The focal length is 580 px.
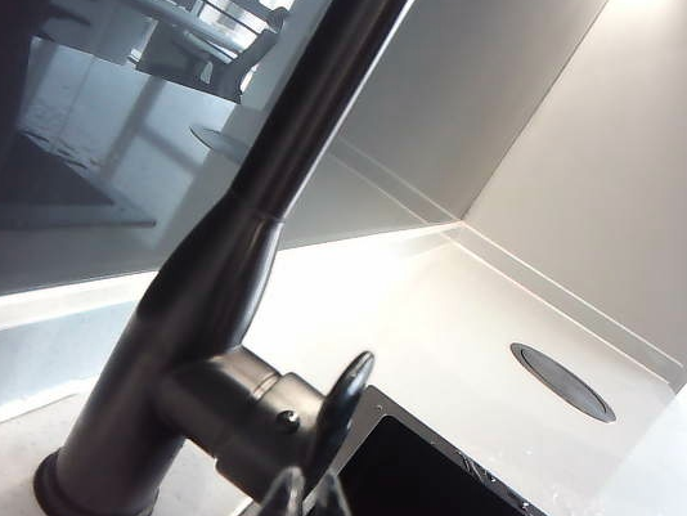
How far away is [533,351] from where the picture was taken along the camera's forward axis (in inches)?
34.07

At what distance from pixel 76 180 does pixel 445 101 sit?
1.802 feet

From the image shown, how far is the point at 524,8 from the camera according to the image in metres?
0.79

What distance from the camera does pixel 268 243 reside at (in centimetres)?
21.1

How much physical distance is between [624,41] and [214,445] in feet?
4.26

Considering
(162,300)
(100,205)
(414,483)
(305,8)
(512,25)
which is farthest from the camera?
(512,25)

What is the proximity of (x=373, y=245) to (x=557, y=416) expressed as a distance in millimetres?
293

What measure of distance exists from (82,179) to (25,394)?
9.8cm

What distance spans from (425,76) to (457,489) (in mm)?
408

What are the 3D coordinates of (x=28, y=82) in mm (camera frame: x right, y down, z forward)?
(-108, -60, 206)

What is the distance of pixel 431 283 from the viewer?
35.76 inches

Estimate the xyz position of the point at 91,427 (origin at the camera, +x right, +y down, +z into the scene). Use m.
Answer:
(-0.094, 0.064, 0.225)

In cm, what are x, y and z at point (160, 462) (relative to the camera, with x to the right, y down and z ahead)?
(-7.1, 7.9, 23.0)

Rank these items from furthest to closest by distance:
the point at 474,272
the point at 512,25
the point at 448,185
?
the point at 474,272
the point at 448,185
the point at 512,25

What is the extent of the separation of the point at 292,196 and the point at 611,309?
1.22 m

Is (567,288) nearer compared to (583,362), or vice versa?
(583,362)

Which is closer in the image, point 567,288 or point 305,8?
point 305,8

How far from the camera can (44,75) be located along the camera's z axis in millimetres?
210

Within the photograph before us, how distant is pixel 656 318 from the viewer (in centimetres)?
122.4

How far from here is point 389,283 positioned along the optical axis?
782 mm

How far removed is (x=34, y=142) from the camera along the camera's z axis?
222 mm

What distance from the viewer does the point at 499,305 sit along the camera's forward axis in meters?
1.04

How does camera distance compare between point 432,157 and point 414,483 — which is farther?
point 432,157
